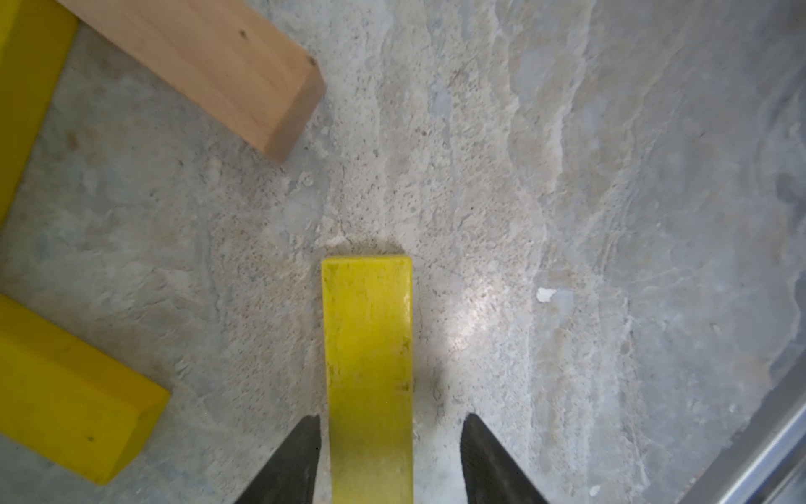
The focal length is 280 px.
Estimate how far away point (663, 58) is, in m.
0.096
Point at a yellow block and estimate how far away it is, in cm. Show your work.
Position in the image: (365, 284)
Edges: (327, 380), (412, 379)
Size in the image = sqrt((412 - 327)^2 + (380 - 379)^2) = 85 px
True size ≈ 2.8 cm
Distance from the camera = focal length * true size / size in the image = 280 * 2.8 / 85 = 9.2 cm
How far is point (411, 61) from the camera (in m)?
0.092
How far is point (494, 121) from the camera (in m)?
0.096
